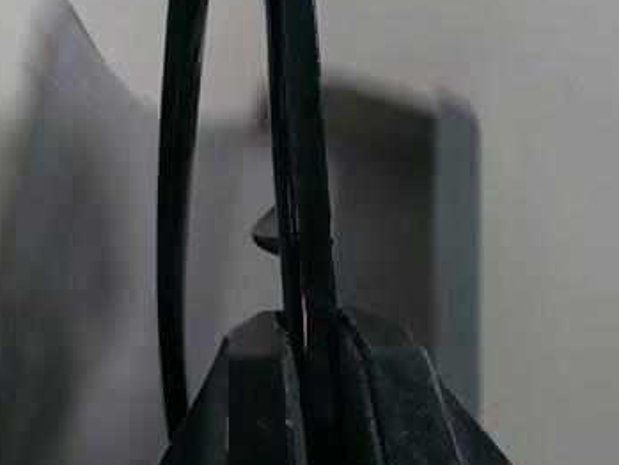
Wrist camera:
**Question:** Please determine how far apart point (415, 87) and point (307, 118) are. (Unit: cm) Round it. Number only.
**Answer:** 10

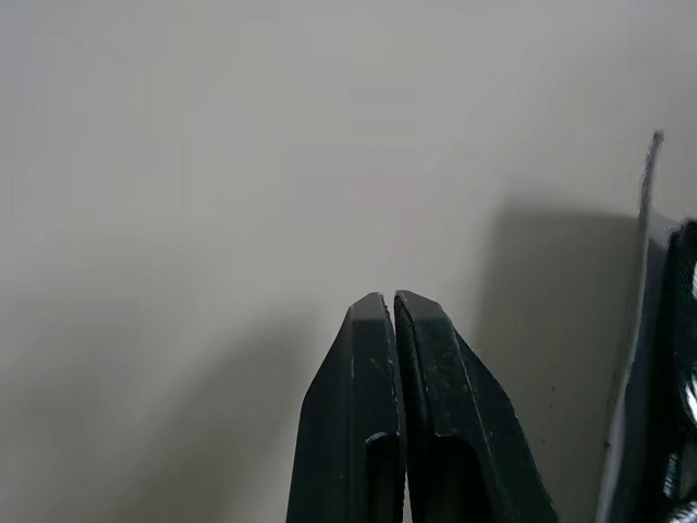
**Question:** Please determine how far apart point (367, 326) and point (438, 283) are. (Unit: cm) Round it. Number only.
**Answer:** 6

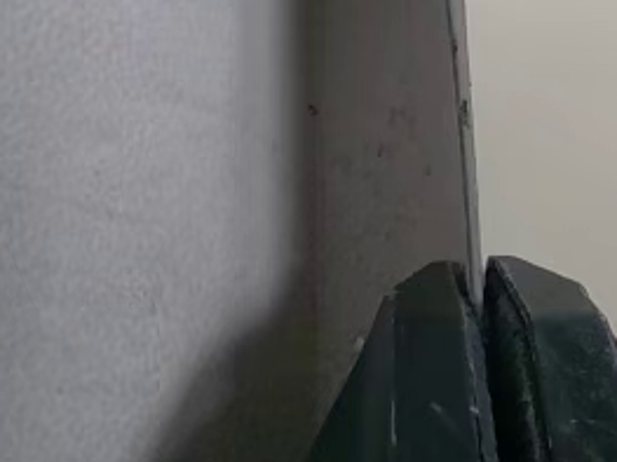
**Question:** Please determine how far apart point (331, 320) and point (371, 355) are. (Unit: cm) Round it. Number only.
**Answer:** 2

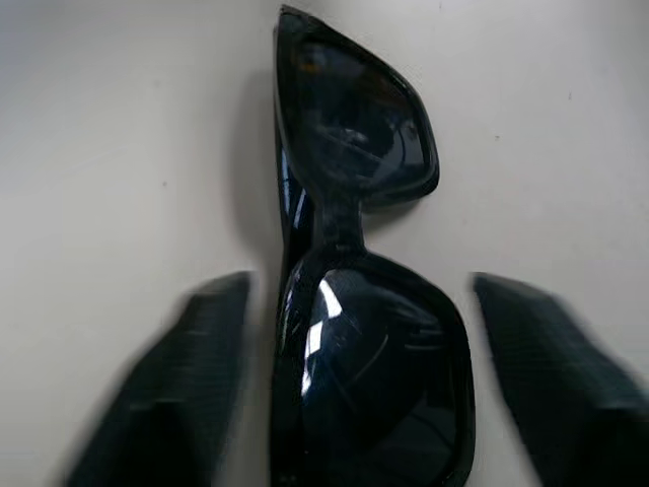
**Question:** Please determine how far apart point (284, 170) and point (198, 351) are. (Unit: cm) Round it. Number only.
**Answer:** 6

